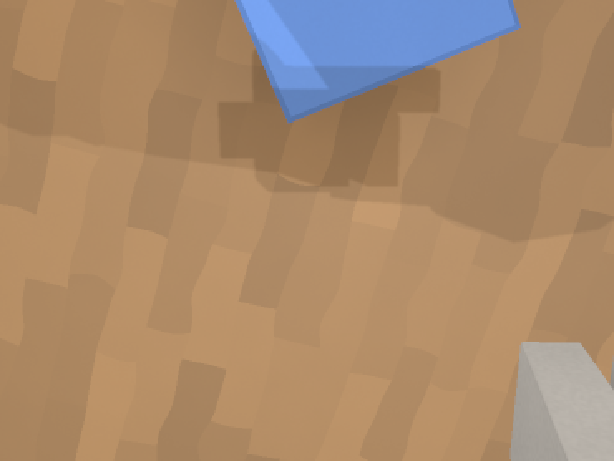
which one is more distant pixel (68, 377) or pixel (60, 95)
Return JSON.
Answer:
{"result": "pixel (68, 377)"}
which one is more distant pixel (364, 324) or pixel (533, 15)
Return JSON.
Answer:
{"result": "pixel (364, 324)"}
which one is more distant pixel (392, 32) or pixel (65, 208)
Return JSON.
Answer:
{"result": "pixel (65, 208)"}
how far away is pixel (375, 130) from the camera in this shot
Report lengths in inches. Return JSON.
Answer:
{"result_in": 7.7}
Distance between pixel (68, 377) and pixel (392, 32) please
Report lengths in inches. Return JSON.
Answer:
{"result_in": 6.3}
